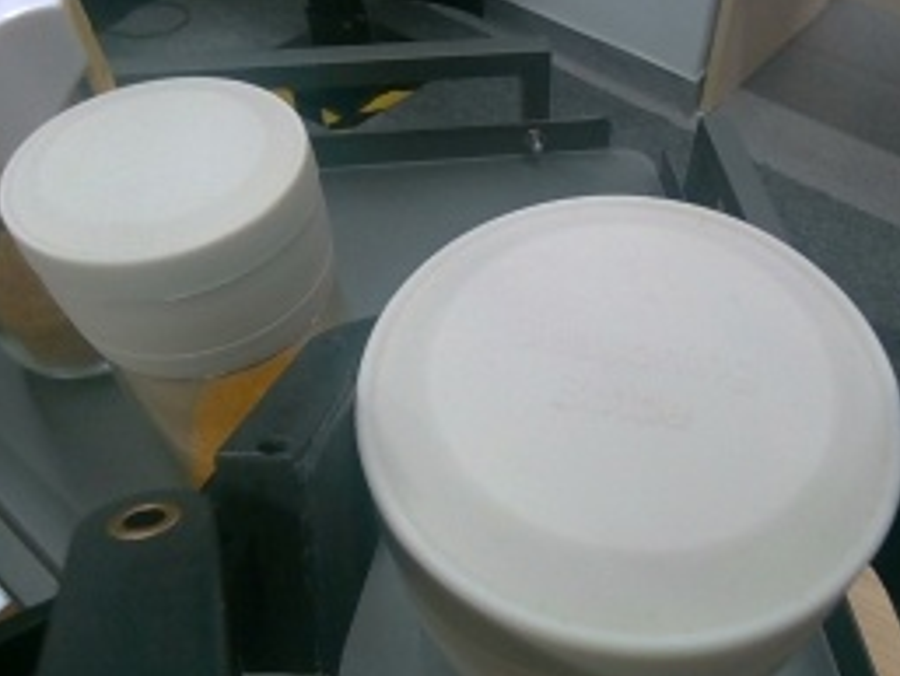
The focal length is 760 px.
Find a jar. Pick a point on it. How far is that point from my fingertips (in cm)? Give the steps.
Where the fingertips would meet: at (601, 363), depth ≈ 11.2 cm
Jar: at (162, 204), depth ≈ 14.3 cm
Ahead = object depth - fingertip depth = 14.3 - 11.2 = 3.1 cm
Right of the fingertips ≈ -8.0 cm
Down from the fingertips ≈ -2.8 cm
Straight-line distance = √(ahead² + right² + down²) = √(3.1² + (-8.0)² + (-2.8)²) = 9.0 cm
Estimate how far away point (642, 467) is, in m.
0.08
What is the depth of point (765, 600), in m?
0.07
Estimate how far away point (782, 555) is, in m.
0.07
